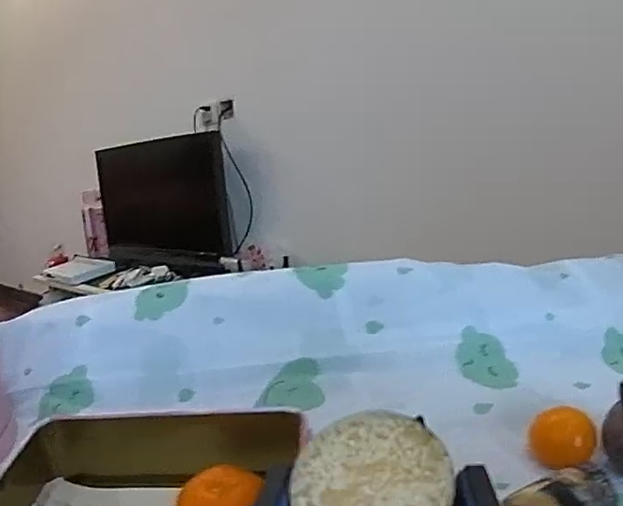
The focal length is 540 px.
Prompt: So how far away from us is point (408, 147) in this picture?
Response: 1.49 meters

Prompt: Which is closer to the camera if you compare point (414, 142) and point (75, 68)?
Response: Point (414, 142)

Prompt: How far from the camera would you say point (56, 401) is?
Response: 0.36 meters

Prompt: Compare the depth of point (128, 273) and point (241, 24). Which is farther?
Response: Point (128, 273)

Prompt: how far away is point (201, 18) from the camera in this shot
Response: 1.87 meters

Prompt: dist point (241, 24) to point (408, 147)?
Response: 0.78 meters

Prompt: How far apart are point (75, 68) and point (201, 18) in real space, point to point?
Response: 0.98 meters

